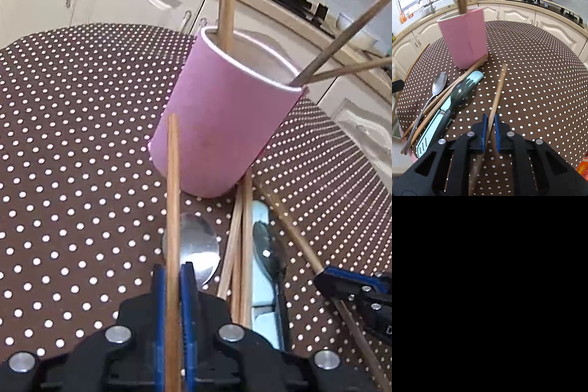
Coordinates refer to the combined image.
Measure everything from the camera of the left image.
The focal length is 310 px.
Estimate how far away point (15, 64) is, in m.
0.268
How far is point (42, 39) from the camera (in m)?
0.316
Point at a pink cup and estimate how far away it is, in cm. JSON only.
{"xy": [225, 115], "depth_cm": 18.8}
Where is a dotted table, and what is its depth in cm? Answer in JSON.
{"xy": [25, 171], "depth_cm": 19.9}
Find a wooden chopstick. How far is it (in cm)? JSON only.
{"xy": [174, 186], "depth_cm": 15.7}
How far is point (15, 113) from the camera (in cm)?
23.0
